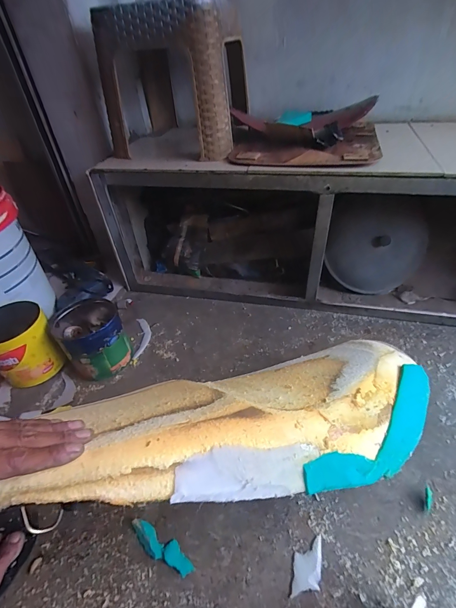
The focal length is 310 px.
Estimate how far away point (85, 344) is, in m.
0.712
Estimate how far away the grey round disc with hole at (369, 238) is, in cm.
83.7
